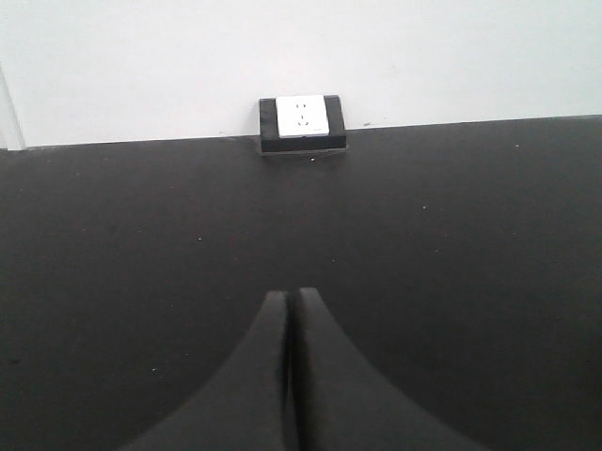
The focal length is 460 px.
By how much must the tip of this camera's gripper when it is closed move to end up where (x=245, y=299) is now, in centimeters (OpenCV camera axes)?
(-4.7, 6.7, 34.9)

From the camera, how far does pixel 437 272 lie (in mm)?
497

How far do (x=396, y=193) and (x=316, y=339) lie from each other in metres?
0.585

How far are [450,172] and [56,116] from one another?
26.50 inches

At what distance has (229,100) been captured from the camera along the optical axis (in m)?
0.836

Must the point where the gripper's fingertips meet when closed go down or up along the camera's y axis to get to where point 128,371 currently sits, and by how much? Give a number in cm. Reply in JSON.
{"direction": "down", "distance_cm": 11.2}

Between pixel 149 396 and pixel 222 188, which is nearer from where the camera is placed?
pixel 149 396

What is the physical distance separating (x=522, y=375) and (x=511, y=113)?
649 millimetres

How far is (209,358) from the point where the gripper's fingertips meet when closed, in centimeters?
31.0

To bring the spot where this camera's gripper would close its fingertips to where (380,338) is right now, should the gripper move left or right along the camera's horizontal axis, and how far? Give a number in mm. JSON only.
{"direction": "right", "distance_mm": 80}

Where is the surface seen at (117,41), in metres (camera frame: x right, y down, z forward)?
(-0.287, -0.268, 0.772)

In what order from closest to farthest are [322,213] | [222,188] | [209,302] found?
[209,302] → [322,213] → [222,188]

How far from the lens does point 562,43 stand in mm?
838

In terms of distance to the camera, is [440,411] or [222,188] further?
[222,188]

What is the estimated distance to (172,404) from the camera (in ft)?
1.195

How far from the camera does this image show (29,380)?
0.388m

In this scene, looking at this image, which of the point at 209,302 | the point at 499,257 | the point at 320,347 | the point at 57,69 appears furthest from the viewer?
the point at 57,69

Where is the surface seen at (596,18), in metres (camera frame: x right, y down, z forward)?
(0.539, -0.328, 0.821)

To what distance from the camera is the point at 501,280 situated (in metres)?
0.483

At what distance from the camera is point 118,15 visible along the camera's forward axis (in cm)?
75.2

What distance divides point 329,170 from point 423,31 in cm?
30.8

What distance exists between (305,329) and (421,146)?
2.457 ft

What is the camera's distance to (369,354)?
40.2 cm

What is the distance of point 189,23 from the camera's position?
767 mm

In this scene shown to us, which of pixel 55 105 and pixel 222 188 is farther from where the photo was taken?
pixel 55 105

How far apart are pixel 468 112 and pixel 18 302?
79.0 centimetres

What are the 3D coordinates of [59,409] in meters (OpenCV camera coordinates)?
(-0.180, 0.160, 0.363)
